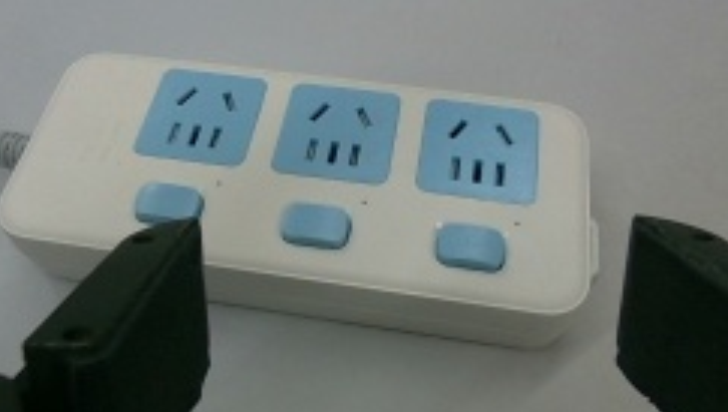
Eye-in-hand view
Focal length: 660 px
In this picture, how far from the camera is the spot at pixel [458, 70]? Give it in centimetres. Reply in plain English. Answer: The range from the camera to the spot at pixel [458, 70] is 24.9 cm.
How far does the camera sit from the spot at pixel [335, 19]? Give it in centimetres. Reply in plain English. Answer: From the viewpoint of this photo, the spot at pixel [335, 19] is 26.4 cm away.
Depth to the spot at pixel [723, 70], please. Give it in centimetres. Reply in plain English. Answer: In this image, the depth of the spot at pixel [723, 70] is roughly 25.0 cm.
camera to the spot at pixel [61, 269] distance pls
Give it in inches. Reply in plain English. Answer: The range from the camera to the spot at pixel [61, 269] is 7.7 in.
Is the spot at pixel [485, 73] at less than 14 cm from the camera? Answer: No
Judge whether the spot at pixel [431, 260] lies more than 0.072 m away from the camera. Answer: Yes
